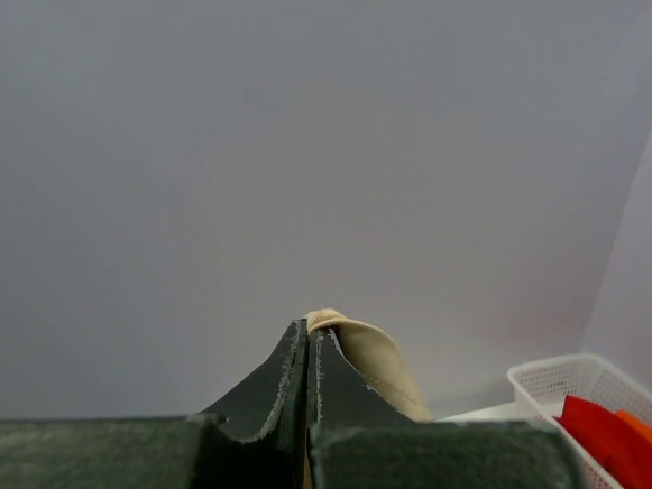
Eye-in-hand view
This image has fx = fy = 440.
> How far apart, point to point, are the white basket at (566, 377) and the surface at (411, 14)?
Approx. 84.8 cm
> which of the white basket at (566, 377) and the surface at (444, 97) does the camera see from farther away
The white basket at (566, 377)
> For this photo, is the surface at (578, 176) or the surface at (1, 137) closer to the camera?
The surface at (1, 137)
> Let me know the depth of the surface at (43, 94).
Approx. 52.9 cm
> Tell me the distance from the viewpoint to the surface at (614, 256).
Approx. 92.9 cm
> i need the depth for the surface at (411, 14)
Approx. 61.3 cm
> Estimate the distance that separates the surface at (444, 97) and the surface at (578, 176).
Approx. 34.3 cm
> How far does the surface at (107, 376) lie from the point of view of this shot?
Approx. 69.6 cm
